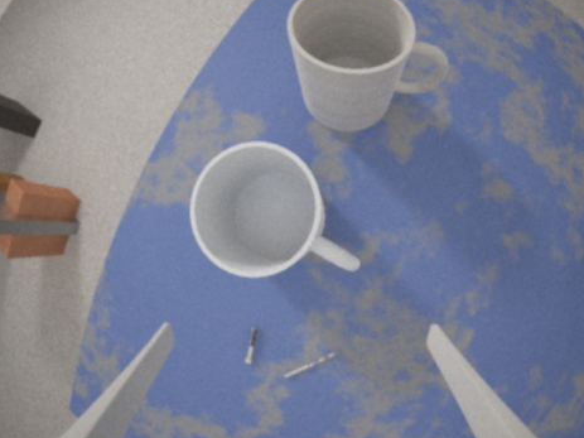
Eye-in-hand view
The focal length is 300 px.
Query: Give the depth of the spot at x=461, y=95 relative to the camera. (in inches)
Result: 9.8 inches.
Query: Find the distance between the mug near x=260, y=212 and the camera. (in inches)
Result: 10.5 inches.
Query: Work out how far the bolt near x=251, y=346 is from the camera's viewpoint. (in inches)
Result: 10.2 inches.
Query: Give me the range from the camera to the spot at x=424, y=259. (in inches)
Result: 9.8 inches.
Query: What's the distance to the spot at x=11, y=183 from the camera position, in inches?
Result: 35.8 inches.
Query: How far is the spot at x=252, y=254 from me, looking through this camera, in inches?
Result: 10.3 inches.
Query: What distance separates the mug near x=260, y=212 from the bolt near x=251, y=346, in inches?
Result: 4.9 inches.
